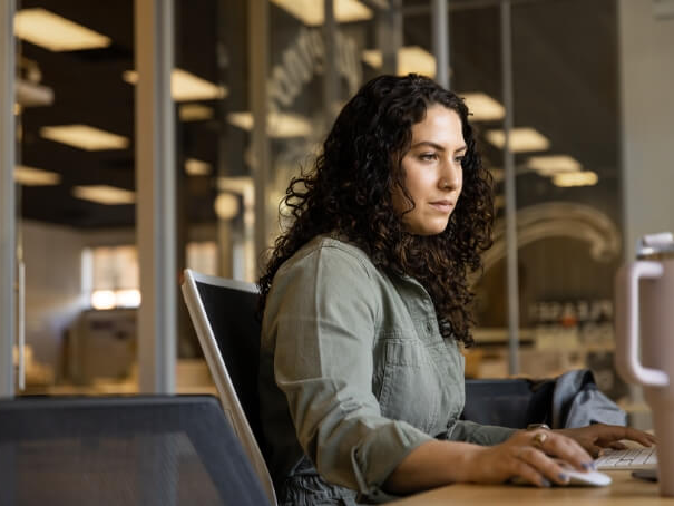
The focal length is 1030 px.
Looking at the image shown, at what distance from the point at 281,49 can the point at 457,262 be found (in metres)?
3.90

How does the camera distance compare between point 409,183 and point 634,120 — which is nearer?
point 409,183

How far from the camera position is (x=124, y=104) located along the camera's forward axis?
11.1 meters

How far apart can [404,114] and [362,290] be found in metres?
0.33

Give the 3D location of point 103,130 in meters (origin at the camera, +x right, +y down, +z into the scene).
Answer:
(-2.80, -1.46, 12.33)

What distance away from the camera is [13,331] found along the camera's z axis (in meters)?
3.56

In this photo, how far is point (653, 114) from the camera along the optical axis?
15.4 ft

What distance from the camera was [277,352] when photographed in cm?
131

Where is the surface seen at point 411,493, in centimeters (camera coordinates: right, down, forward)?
(8, 27, 116)

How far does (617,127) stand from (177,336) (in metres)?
2.25

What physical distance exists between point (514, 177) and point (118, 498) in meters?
4.24

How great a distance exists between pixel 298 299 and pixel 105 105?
10.3 meters

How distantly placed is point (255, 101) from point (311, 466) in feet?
13.9

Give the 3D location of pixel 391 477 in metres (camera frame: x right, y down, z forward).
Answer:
(0.06, 0.25, 1.15)

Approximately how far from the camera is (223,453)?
1.07 meters

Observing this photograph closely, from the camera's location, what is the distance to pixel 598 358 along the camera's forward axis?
15.5 ft

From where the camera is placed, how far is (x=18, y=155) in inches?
145

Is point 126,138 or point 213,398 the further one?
point 126,138

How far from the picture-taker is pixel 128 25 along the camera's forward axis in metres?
8.15

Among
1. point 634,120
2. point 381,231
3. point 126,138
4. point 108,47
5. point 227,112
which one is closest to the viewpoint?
point 381,231

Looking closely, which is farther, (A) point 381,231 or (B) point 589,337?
(B) point 589,337

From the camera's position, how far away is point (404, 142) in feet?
5.13

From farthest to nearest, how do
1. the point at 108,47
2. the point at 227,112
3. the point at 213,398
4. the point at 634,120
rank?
the point at 108,47, the point at 227,112, the point at 634,120, the point at 213,398
